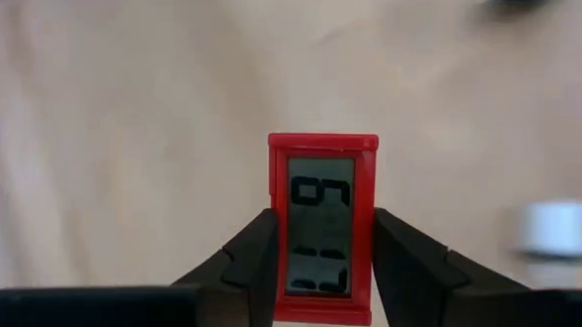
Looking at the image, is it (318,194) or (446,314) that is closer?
(446,314)

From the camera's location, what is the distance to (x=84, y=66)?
26.8 centimetres

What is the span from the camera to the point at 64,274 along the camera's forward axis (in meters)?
0.246

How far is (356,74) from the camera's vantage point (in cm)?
23.0

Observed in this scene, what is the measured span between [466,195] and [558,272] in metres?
0.069

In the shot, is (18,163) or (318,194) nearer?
(318,194)

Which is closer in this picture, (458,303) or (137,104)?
(458,303)

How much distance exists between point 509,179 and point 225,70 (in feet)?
0.693

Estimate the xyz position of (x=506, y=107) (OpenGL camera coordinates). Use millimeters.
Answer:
(142, 37, -211)

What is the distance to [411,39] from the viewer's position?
0.227 meters

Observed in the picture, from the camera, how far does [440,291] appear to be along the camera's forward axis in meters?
0.061

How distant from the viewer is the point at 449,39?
22.3 centimetres

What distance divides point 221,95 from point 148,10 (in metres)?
0.101

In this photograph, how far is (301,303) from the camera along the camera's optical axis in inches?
4.00

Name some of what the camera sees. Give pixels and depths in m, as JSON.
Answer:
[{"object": "grey number display", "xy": [322, 185], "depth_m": 0.100}]

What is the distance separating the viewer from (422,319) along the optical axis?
0.068 m

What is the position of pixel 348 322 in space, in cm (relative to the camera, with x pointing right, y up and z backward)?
(1.8, -5.0, -10.0)

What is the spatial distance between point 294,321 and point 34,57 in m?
0.317
